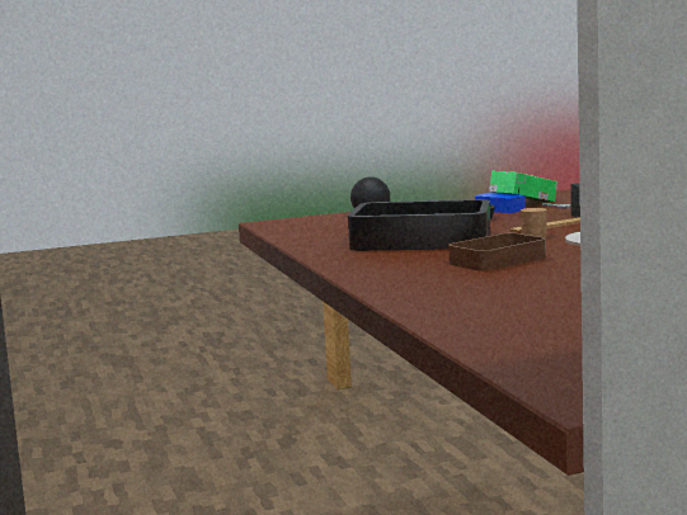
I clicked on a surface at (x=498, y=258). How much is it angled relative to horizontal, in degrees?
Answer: About 90 deg
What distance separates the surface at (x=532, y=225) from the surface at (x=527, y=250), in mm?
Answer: About 138mm
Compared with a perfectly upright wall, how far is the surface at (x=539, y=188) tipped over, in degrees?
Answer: About 0 deg
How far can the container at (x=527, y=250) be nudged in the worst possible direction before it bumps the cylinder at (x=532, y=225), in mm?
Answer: About 77mm
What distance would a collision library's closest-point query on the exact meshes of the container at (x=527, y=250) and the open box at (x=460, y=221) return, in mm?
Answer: About 37mm
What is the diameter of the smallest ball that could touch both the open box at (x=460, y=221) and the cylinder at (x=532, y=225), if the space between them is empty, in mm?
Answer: About 39mm
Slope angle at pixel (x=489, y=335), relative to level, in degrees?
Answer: About 0 deg
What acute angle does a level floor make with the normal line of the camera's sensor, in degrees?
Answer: About 11 deg
